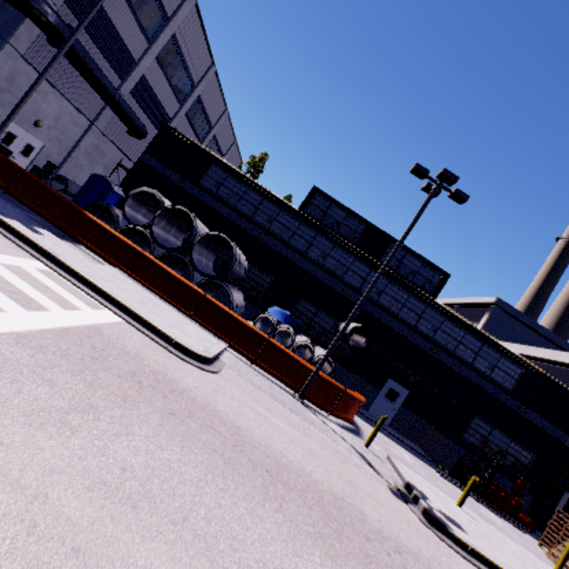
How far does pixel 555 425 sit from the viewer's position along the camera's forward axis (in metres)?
25.8

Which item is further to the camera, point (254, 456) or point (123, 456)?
point (254, 456)

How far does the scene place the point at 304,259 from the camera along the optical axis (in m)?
26.1

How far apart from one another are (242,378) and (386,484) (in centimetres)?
543

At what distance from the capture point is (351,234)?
96.7 ft

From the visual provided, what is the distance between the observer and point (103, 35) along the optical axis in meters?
21.5

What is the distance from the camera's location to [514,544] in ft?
54.1

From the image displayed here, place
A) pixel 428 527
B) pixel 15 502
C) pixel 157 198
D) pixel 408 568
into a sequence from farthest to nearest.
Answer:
pixel 157 198 > pixel 428 527 > pixel 408 568 > pixel 15 502

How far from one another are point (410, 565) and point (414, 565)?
0.69 feet

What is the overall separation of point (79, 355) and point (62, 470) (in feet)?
11.0

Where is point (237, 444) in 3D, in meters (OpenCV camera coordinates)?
(-0.92, 3.06, 8.68)

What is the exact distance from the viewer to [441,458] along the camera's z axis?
84.4ft

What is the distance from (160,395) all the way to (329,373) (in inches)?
497

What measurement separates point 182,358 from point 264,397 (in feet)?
11.2

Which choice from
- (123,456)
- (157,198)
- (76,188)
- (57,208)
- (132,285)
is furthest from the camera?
(76,188)

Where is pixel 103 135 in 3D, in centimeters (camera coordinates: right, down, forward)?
(-1123, -930, 2668)

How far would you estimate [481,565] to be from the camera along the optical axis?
1173 cm

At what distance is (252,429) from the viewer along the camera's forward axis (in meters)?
10.2

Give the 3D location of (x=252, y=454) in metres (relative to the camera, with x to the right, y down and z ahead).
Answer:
(-0.63, 3.25, 8.72)

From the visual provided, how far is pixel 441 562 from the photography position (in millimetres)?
10076

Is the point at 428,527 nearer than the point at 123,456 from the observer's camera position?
No

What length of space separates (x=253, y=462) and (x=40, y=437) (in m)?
4.32
